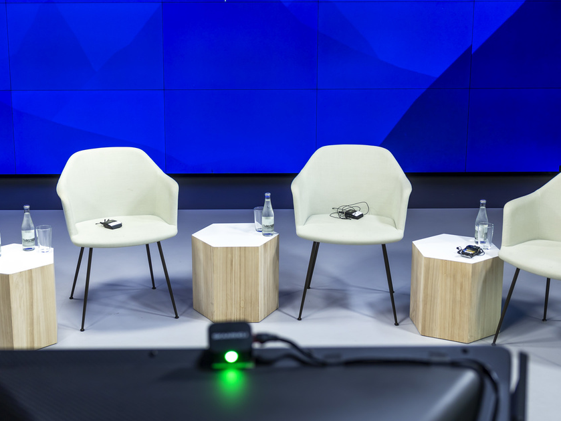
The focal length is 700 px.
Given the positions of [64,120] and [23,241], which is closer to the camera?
[23,241]

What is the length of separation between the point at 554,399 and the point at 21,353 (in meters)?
2.72

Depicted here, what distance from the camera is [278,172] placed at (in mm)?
6720

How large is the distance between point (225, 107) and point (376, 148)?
2422 mm

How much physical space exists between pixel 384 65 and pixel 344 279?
270 cm

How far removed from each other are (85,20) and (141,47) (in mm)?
559

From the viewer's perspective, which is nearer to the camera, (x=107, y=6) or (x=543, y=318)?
(x=543, y=318)

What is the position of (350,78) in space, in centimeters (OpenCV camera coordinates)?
(65, -122, 655)

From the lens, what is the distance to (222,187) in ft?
21.6

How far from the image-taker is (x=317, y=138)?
6.66m

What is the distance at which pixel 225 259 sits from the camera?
12.7 ft

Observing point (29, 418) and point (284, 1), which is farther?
point (284, 1)

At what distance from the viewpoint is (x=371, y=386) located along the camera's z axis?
90cm

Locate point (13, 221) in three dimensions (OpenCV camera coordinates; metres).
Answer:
(-2.25, 0.10, 5.75)

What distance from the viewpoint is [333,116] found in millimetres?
6611

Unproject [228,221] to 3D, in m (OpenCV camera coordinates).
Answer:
(-0.44, 0.10, 5.91)

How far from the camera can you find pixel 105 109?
21.2 feet

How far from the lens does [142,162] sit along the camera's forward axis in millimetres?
4413

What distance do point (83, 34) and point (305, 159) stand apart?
237cm

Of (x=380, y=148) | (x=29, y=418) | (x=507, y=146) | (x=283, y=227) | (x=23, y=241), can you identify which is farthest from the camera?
(x=507, y=146)

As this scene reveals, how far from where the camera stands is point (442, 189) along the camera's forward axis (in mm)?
6741

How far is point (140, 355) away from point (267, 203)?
10.2 ft

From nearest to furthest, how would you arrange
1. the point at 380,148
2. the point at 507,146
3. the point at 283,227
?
the point at 380,148 → the point at 283,227 → the point at 507,146
